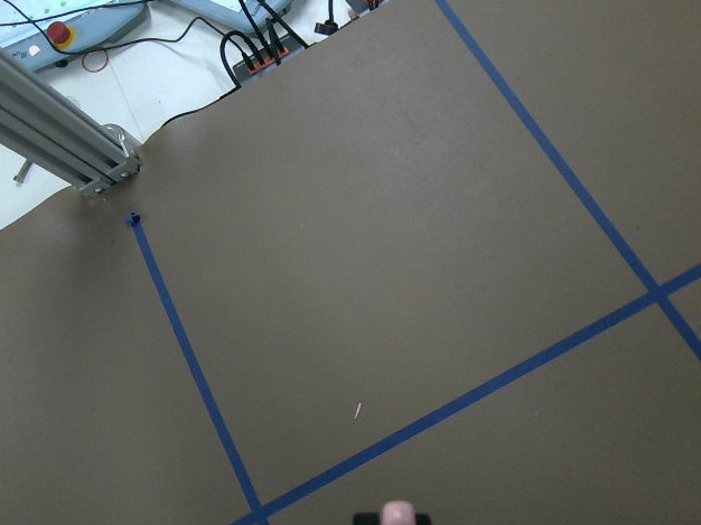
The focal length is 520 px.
<question>Under 34 cm from the camera, the spot at pixel x=225, y=247?</question>
<answer>no</answer>
<question>Where along the depth axis is the spot at pixel x=437, y=157, counting from the camera, in centimetres?</question>
<answer>50.8 cm</answer>
<question>How much distance separates the camera from the spot at pixel x=104, y=336, in centimetres?</question>
<answer>52.7 cm</answer>
<question>Report the depth value at the spot at pixel x=103, y=368. Measure in centimetres.</question>
<answer>51.8 cm</answer>
<question>Of the two, the spot at pixel x=569, y=341 and the spot at pixel x=312, y=185, which one is farther back?</question>
<answer>the spot at pixel x=312, y=185</answer>
<question>Give me the depth of the spot at pixel x=332, y=337. Measure in centimetres.</question>
<answer>48.2 cm</answer>
